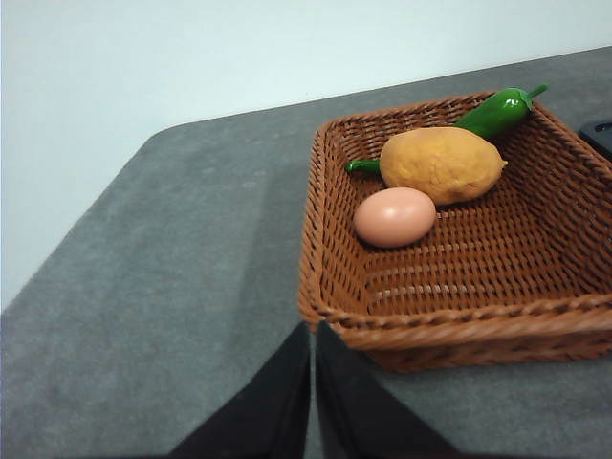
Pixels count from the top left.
### Could the gripper sweep through the whole right half of the photo and hit the orange-yellow lumpy fruit @ <442, 165>?
yes

### Which edge of the image, right or left, should be trimmed inward to remove the beige egg @ <394, 216> while keeping the small green pepper @ <494, 112>?
left

### Which arrow key, right or left, moves a cursor on this image from the beige egg @ <394, 216> toward the small green pepper @ <494, 112>?
right

